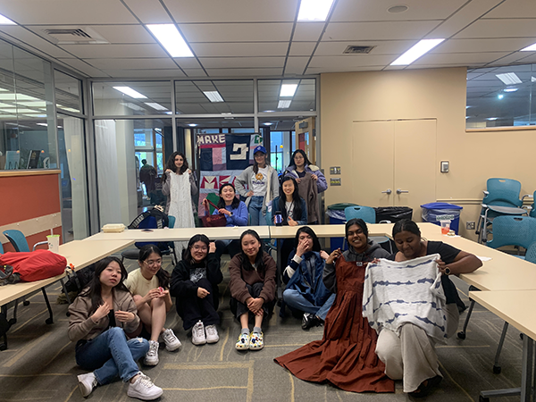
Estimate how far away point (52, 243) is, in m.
2.938
